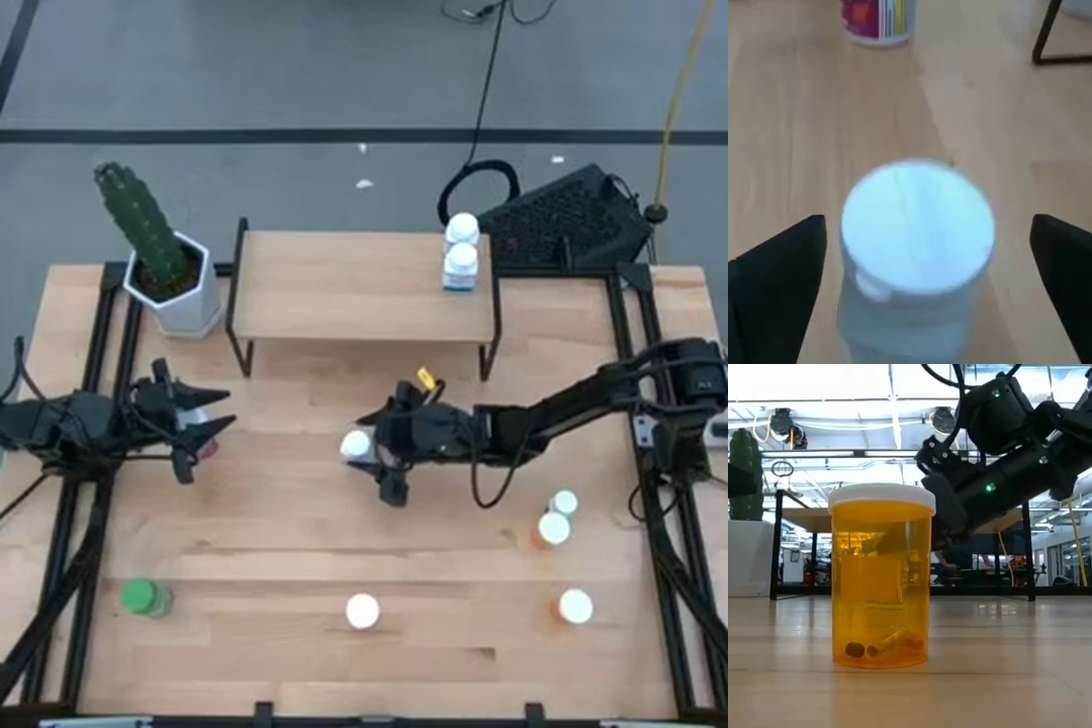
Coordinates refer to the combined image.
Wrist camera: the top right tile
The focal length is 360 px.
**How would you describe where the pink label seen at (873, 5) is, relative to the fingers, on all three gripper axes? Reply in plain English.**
To touch the pink label seen at (873, 5), the robot must shift its gripper 1.0 inches to the left, 3.0 inches up and 8.1 inches forward.

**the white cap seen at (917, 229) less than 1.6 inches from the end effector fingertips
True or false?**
True

